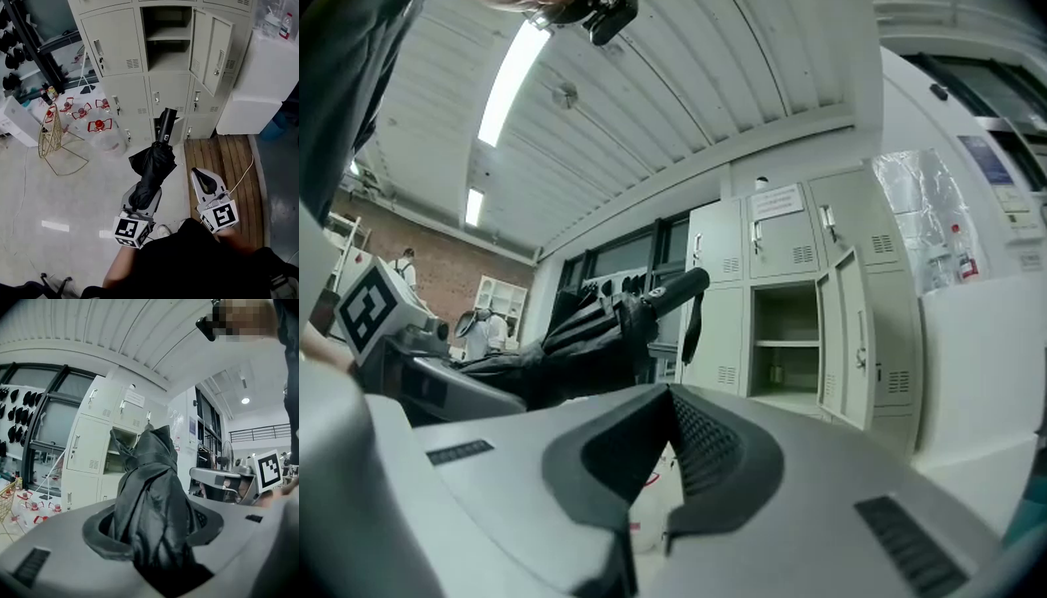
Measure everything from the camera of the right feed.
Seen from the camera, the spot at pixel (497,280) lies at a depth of 11 ft.
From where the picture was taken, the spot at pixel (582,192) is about 8 ft away.
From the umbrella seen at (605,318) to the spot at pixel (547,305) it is 13 ft.
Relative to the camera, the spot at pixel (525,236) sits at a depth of 11 ft.
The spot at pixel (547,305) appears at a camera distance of 11 ft.
